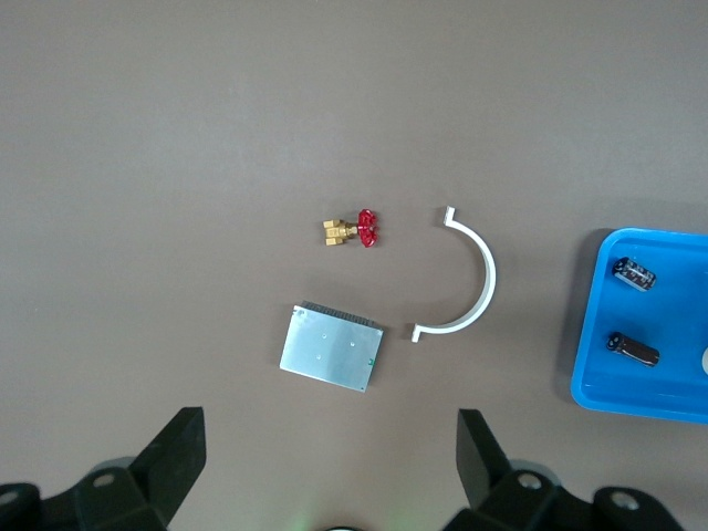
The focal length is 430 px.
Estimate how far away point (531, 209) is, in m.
0.597
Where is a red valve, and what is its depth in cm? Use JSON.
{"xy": [367, 227], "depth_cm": 57.3}
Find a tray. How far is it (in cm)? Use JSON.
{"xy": [665, 318], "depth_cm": 61.0}
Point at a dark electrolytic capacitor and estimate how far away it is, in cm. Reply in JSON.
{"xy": [621, 343], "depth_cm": 59.7}
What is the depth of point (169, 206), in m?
0.628
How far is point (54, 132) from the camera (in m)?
0.620
